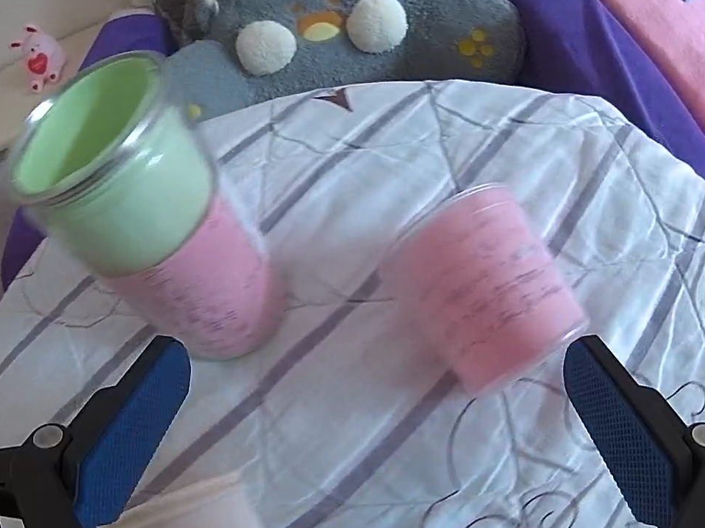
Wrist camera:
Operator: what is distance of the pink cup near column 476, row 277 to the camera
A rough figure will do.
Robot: 16 cm
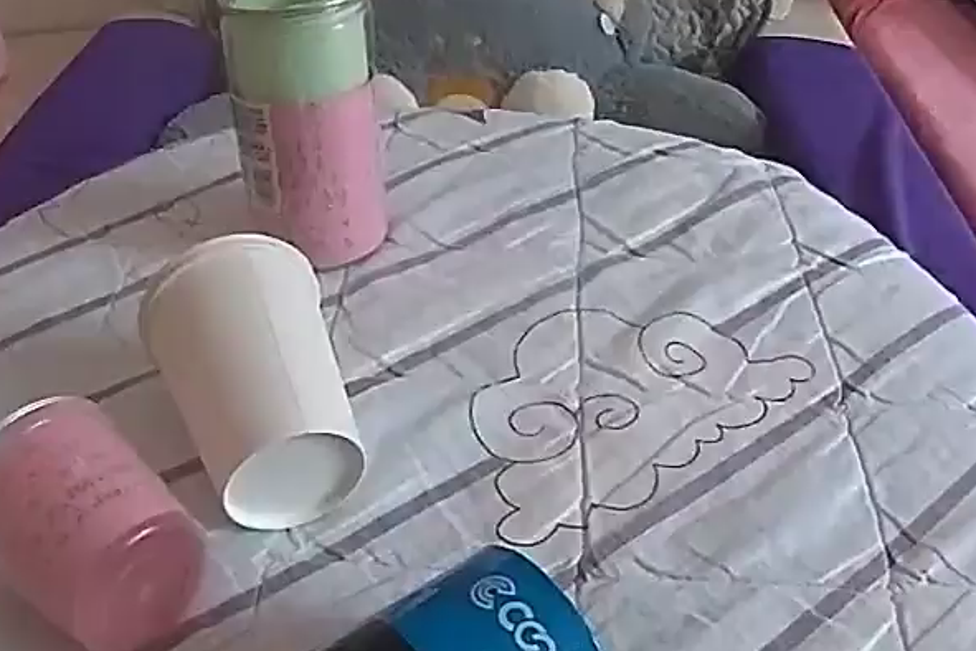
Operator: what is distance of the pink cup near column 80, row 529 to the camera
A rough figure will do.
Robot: 29 cm
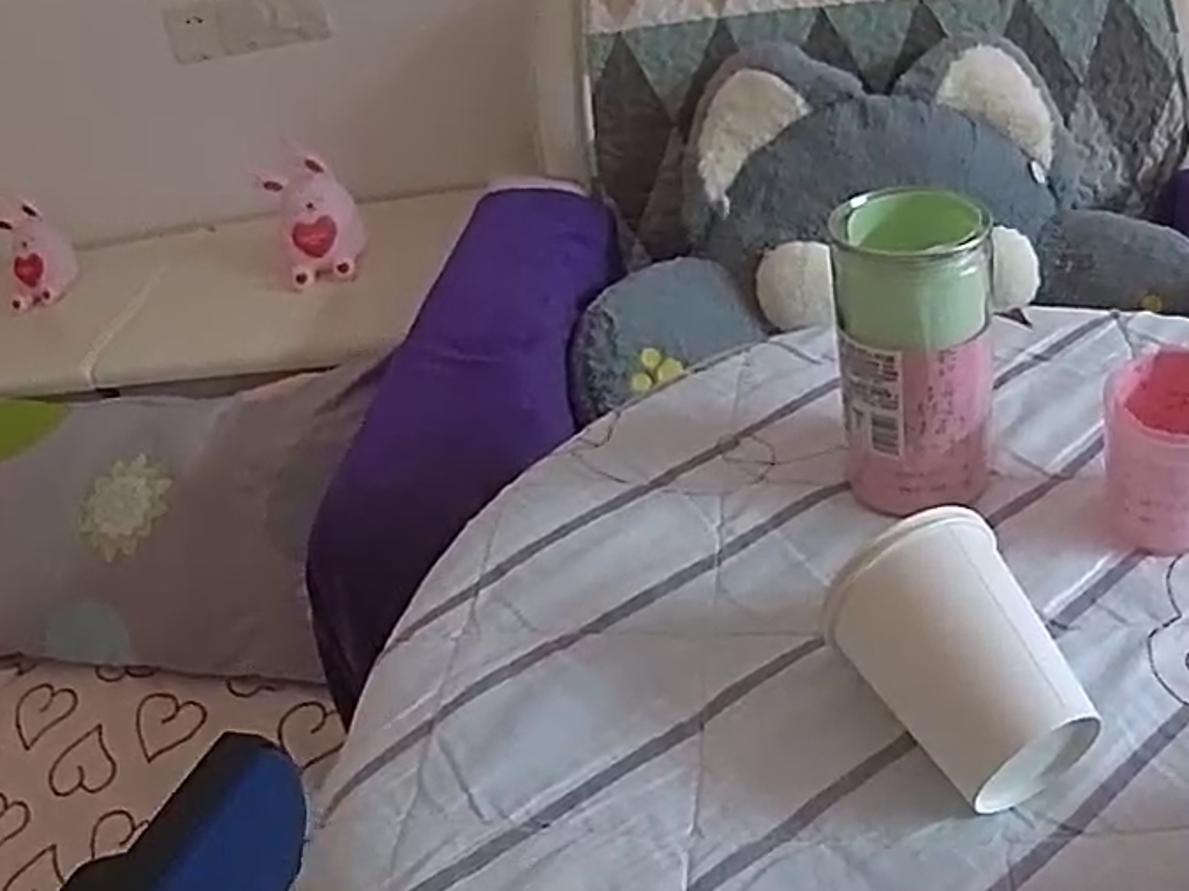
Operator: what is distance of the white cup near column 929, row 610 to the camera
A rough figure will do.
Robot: 37 cm
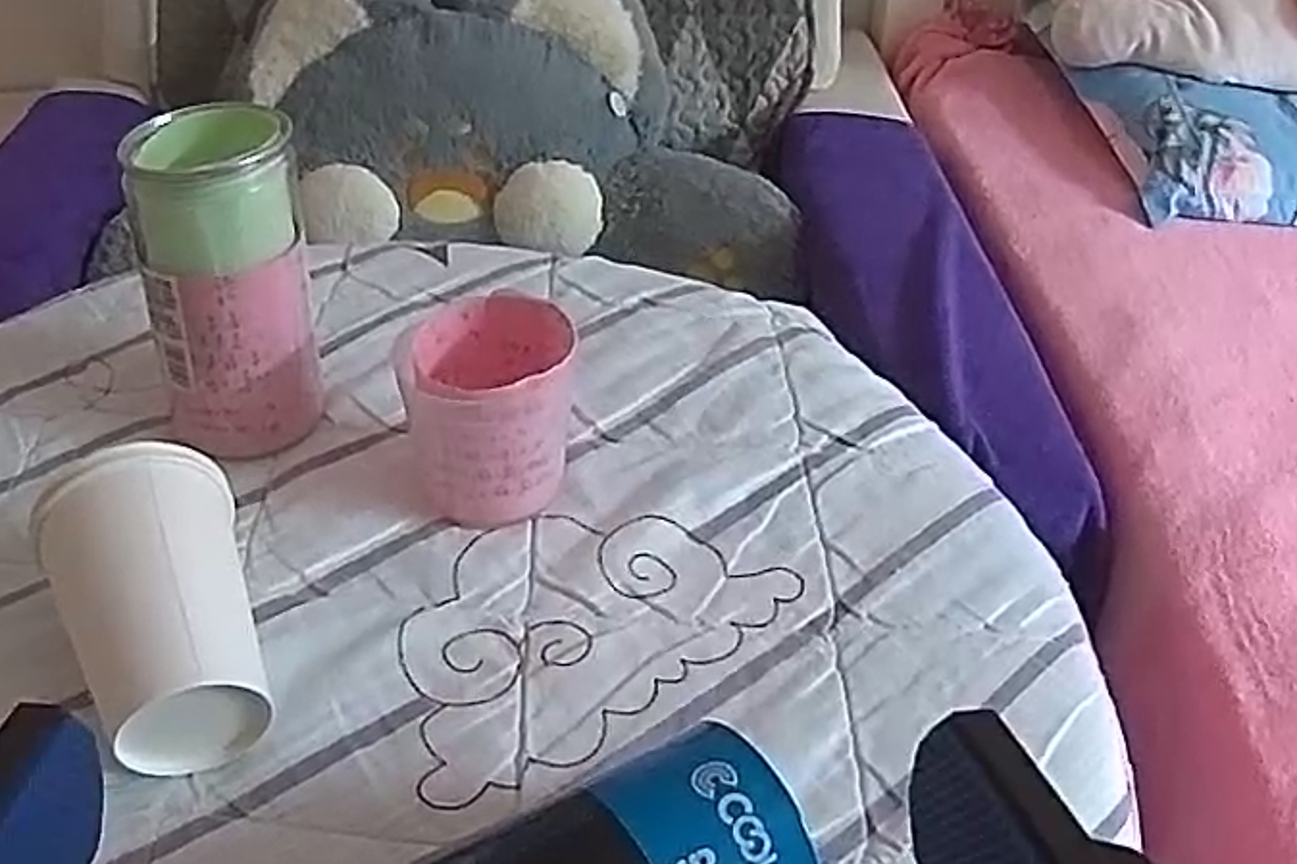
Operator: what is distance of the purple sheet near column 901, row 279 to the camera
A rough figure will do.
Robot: 86 cm
